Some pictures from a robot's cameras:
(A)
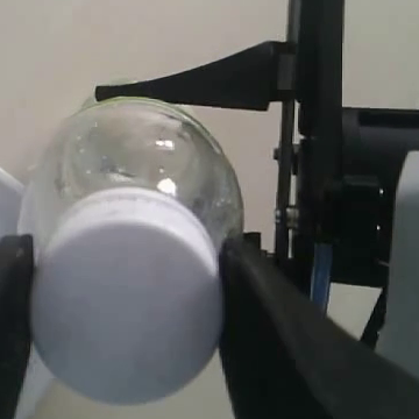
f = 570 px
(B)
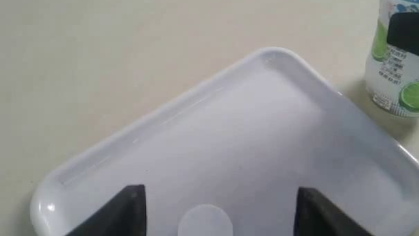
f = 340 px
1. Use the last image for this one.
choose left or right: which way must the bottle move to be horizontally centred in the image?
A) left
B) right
A) left
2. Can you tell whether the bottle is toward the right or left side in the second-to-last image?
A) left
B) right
A) left
